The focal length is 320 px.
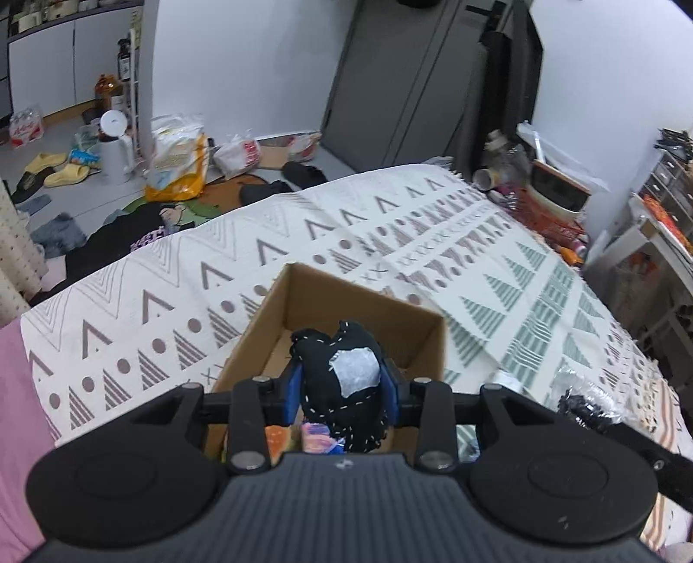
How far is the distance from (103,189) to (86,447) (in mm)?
1423

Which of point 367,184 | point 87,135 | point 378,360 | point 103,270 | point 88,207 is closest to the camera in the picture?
point 378,360

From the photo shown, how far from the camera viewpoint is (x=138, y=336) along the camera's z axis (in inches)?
11.59

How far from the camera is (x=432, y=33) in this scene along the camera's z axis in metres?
0.966

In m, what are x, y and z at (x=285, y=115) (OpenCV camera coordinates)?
(-0.279, -0.842, 1.396)

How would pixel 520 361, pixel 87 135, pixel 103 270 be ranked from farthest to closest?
pixel 87 135, pixel 520 361, pixel 103 270

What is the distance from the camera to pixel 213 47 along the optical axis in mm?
889

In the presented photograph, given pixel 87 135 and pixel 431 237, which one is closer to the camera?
pixel 431 237

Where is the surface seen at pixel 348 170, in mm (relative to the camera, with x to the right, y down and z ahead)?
(30, -592, 1542)

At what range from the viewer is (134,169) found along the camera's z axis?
109.1cm

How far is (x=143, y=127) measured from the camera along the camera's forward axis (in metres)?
1.044

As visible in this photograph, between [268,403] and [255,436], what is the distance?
1.06 inches

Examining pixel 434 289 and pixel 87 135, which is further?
pixel 87 135

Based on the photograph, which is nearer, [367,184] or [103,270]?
[103,270]

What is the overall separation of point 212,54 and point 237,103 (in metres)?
0.272

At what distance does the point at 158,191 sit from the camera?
1.017 m

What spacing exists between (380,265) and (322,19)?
1350 mm

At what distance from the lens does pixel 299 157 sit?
1.448 m

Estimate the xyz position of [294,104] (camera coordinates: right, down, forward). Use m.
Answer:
(-0.233, -0.898, 1.380)

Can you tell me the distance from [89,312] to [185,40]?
1084mm

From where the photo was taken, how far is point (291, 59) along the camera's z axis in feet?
3.807

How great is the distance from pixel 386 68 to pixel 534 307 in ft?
4.137

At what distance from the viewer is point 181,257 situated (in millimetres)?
367
